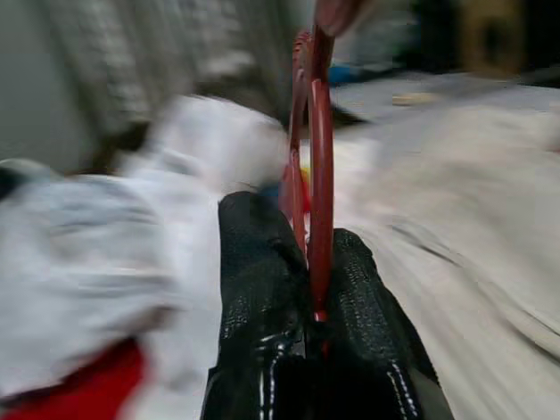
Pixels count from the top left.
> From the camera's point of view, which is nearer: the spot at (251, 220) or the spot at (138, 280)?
The spot at (251, 220)
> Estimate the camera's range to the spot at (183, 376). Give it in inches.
~8.4 inches
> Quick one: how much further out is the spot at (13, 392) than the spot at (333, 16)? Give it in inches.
~6.8 inches
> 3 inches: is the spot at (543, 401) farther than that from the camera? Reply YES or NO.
YES
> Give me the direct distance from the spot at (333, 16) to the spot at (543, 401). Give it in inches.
~6.9 inches
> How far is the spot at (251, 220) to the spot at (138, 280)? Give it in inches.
~6.7 inches
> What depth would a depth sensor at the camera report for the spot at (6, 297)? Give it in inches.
~9.0 inches
